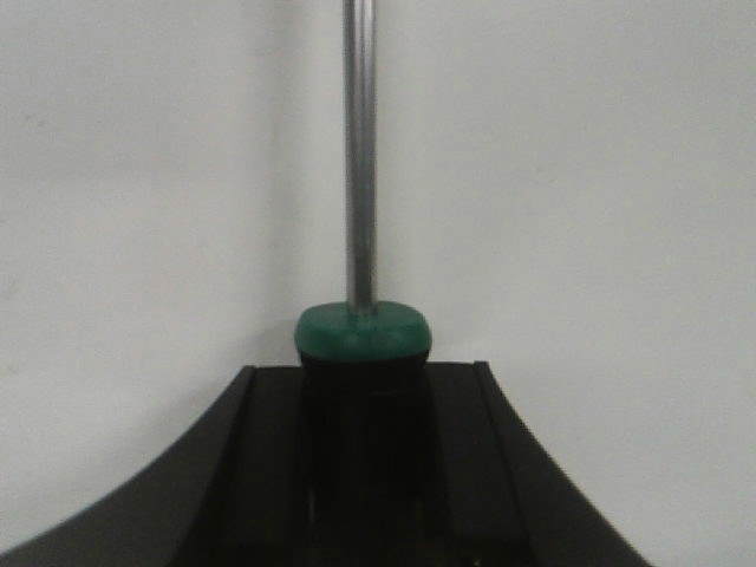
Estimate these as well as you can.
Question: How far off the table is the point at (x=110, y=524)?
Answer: It's 2.7 inches up.

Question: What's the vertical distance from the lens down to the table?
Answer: The camera is at 5.2 inches.

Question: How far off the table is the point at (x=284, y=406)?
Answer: It's 1.6 inches up.

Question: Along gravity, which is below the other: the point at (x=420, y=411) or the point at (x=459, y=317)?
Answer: The point at (x=459, y=317) is lower.

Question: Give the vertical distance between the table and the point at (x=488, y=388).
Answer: Its height is 1.7 inches.

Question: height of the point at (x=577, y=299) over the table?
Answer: It's 0.0 inches up.

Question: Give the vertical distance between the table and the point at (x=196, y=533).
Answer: Its height is 2.9 inches.

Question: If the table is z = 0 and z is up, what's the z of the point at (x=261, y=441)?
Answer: Its height is 2.0 inches.

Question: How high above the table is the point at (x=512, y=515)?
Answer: It's 3.0 inches up.

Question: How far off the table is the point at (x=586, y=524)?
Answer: It's 3.1 inches up.

